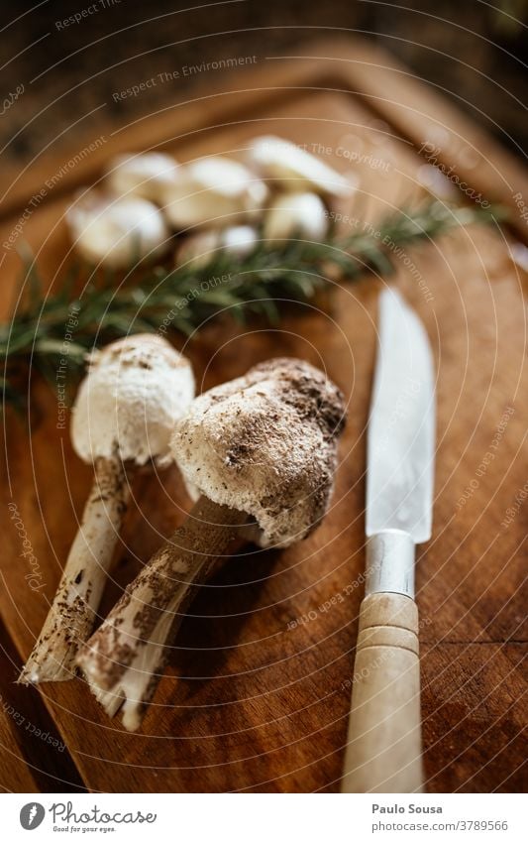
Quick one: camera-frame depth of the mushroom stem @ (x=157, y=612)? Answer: 28.1 centimetres
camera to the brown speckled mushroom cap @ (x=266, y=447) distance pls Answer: 28.4 centimetres
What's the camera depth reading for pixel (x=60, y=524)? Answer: 33.7 centimetres
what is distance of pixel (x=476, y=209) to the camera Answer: 42.7 centimetres
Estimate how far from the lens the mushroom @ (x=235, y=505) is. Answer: 28.8 centimetres
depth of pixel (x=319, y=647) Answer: 30.9 centimetres
